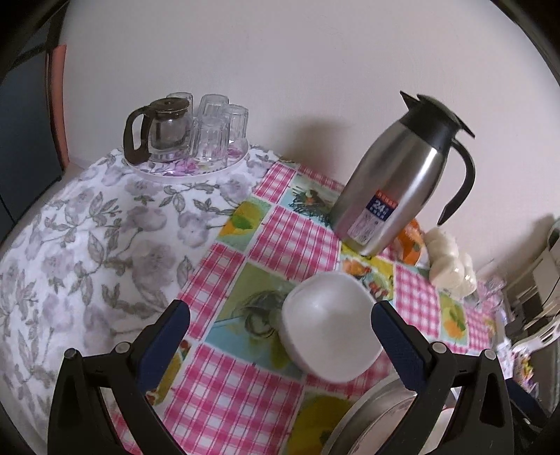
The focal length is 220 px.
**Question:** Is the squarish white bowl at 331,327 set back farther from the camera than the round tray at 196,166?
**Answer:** no

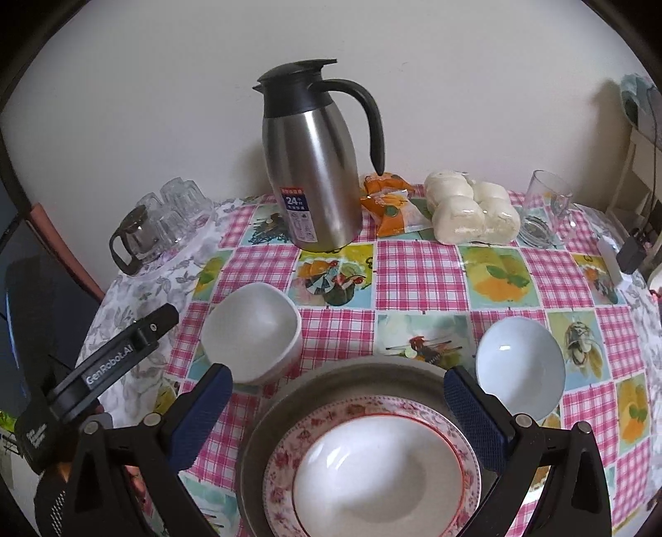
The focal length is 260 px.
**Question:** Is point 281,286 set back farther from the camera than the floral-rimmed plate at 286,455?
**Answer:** yes

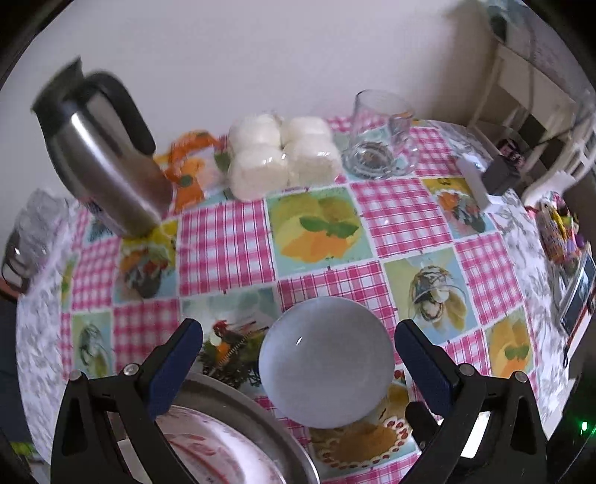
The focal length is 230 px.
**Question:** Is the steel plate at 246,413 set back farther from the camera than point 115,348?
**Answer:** no

